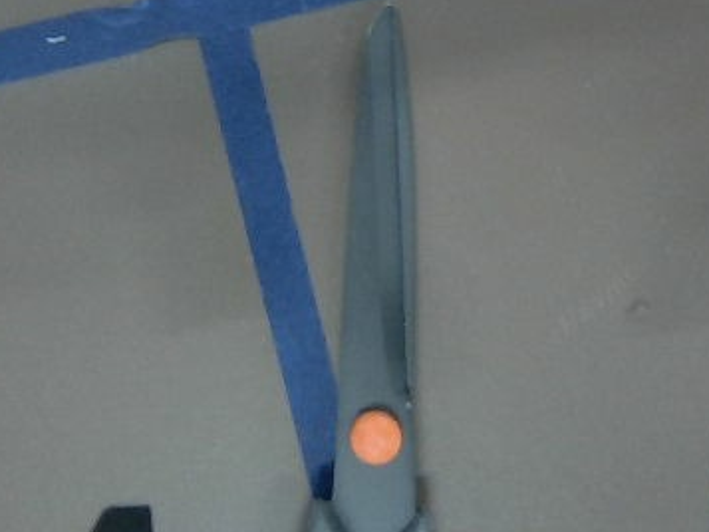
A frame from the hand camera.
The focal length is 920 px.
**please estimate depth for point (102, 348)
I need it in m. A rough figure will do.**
Depth: 0.18 metres.

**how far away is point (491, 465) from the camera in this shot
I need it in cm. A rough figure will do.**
Somewhere near 19 centimetres.

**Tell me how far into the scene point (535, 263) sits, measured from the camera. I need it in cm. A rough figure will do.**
I'd say 18 centimetres.

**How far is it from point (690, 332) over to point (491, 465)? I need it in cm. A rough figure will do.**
Close to 5 centimetres.

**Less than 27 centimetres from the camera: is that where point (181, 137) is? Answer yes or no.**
Yes

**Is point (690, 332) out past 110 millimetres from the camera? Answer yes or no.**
Yes

